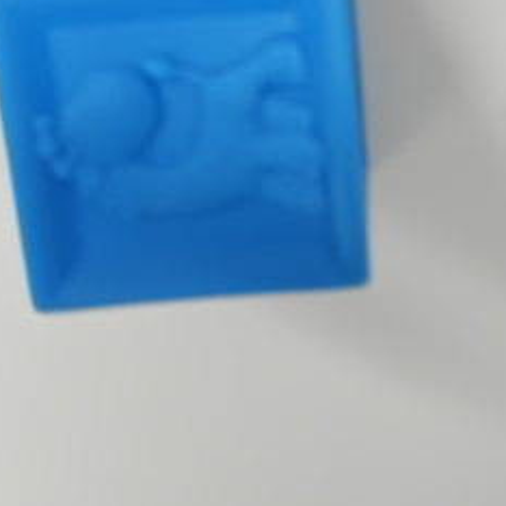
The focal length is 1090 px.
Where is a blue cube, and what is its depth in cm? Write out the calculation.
Location: (180, 68)
Edges: (4, 128), (360, 98)
Size in the image = √((360 - 4)² + (128 - 98)²) = 357 px
Real size ≈ 5.6 cm
Depth = focal length · real size / size in the image = 1090 · 5.6 / 357 = 17.1 cm
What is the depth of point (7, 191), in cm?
22.7
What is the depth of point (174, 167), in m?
0.175
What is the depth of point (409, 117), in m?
0.222
